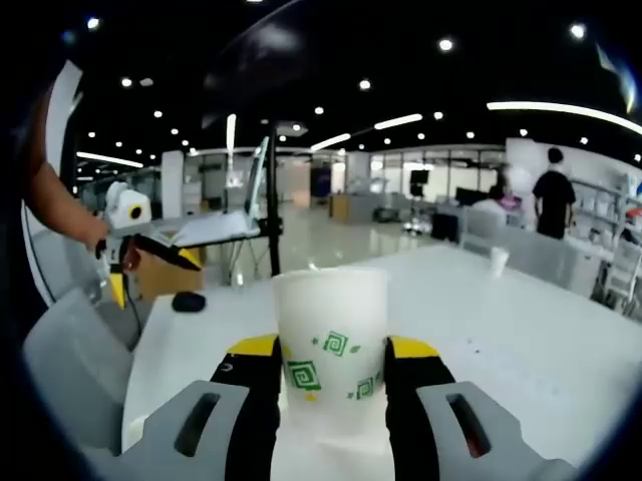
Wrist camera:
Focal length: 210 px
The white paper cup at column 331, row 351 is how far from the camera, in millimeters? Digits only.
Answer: 85
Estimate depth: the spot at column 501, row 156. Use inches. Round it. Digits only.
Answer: 142
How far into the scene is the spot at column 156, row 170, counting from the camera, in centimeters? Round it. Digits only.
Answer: 472
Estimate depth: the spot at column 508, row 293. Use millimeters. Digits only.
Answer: 479
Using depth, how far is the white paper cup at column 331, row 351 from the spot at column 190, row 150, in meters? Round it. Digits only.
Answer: 7.08
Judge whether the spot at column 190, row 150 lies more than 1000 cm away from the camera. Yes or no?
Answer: no
